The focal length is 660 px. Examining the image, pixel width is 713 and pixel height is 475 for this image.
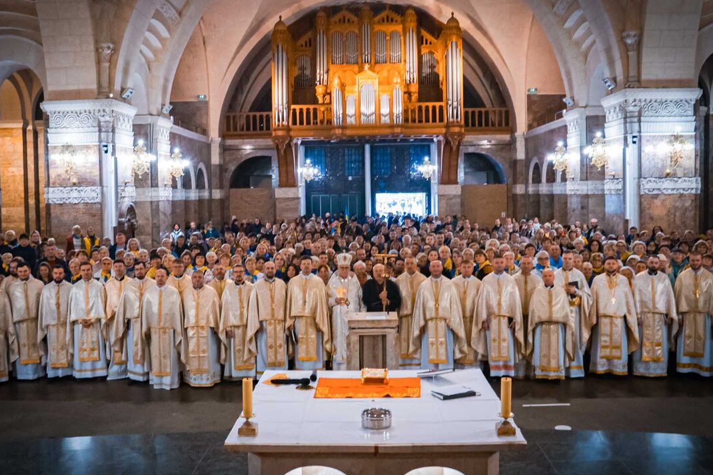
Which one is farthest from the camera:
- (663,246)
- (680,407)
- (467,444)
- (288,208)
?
(288,208)

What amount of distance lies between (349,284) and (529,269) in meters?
2.42

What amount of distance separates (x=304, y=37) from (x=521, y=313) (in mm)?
19803

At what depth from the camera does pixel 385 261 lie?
11136mm

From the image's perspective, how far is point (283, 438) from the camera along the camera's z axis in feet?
12.9

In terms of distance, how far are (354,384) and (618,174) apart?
1278 centimetres

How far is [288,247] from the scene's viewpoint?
12726mm

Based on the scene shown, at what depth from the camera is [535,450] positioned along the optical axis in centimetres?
620

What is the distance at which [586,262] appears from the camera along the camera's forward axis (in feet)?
31.1

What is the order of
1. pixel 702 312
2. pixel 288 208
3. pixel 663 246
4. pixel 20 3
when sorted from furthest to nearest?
pixel 288 208
pixel 20 3
pixel 663 246
pixel 702 312

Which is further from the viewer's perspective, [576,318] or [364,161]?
[364,161]

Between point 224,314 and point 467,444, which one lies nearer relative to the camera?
point 467,444

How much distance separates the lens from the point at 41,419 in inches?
282

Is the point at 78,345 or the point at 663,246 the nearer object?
the point at 78,345

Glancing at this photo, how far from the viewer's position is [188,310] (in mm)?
8431

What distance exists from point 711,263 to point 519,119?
689 inches

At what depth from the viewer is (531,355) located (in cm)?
878

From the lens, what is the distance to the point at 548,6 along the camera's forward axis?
60.3 ft

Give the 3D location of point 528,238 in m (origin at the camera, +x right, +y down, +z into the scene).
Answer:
(4.31, 0.03, 16.76)

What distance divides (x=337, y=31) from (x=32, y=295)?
1894 cm

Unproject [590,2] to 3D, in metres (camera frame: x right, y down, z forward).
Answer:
(5.50, -5.52, 15.67)

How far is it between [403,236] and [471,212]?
510 inches

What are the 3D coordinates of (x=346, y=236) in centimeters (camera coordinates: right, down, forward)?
(-24, -2, 1602)
